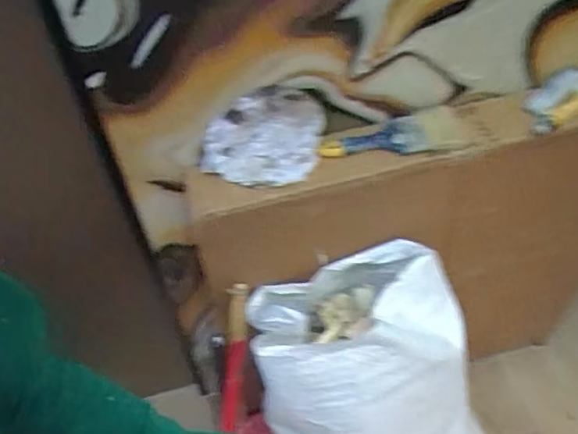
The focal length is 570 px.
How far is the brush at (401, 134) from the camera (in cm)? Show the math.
Edges: (319, 147), (464, 132)
Physical size across the view ~ 22.2 cm
Size in the image = sqrt((464 - 319)**2 + (147 - 132)**2) = 146 px
Distance = focal length * physical size / size in the image = 570 * 22.2 / 146 = 86.7 cm
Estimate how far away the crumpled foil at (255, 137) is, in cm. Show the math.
Edges: (205, 132), (323, 131)
Physical size across the view ~ 17.0 cm
Size in the image = sqrt((323 - 205)**2 + (132 - 131)**2) = 118 px
Distance = focal length * physical size / size in the image = 570 * 17.0 / 118 = 82.1 cm
